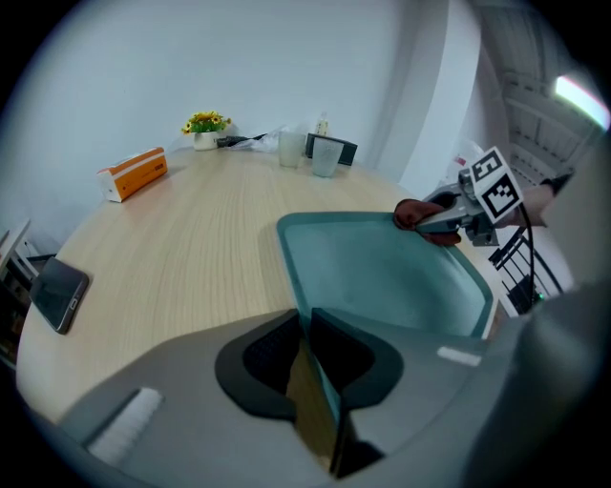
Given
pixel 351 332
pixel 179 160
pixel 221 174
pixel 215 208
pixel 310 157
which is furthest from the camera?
pixel 310 157

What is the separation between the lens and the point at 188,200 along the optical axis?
0.667ft

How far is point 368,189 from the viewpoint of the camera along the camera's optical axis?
388 millimetres

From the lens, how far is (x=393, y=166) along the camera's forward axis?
0.852 metres

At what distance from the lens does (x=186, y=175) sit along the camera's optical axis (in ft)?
0.907

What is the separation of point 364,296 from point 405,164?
104.8 centimetres

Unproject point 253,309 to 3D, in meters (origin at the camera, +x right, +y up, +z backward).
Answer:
(-0.041, -0.056, -0.108)

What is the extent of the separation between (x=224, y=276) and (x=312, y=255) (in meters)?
0.093

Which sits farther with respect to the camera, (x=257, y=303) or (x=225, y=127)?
(x=225, y=127)

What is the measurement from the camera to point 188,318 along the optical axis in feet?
0.292

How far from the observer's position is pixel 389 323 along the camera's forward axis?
0.123 meters

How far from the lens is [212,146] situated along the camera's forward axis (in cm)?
49.6

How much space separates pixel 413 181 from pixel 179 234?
4.119 ft

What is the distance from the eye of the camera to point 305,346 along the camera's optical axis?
103 millimetres

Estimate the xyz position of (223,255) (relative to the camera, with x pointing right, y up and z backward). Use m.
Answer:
(-0.085, -0.015, -0.141)

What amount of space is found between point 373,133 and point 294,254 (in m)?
1.103

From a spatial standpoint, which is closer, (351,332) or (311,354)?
(351,332)

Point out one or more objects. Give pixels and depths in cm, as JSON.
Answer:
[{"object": "cloth", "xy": [412, 214], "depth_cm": 22.0}]
